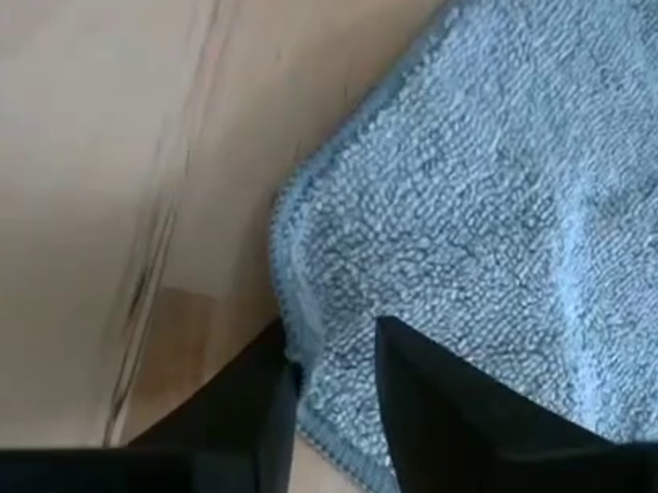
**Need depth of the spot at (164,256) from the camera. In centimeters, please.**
Looks like 9.8 centimeters.

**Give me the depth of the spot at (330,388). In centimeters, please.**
The camera is 10.5 centimeters from the spot at (330,388).

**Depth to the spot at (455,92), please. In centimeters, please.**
Around 11.7 centimeters.

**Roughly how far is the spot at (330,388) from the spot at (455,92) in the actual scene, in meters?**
~0.069 meters

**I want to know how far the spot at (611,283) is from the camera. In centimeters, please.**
About 13.4 centimeters.

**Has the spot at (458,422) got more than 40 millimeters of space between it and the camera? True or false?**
true

